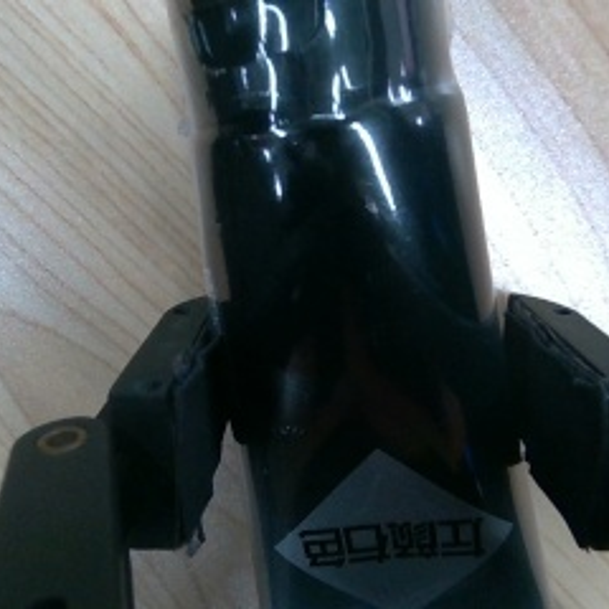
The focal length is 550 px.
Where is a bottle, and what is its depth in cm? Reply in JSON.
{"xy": [348, 257], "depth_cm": 6.8}
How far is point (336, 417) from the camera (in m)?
0.074
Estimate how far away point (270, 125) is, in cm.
6.7
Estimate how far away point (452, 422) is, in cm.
7.4
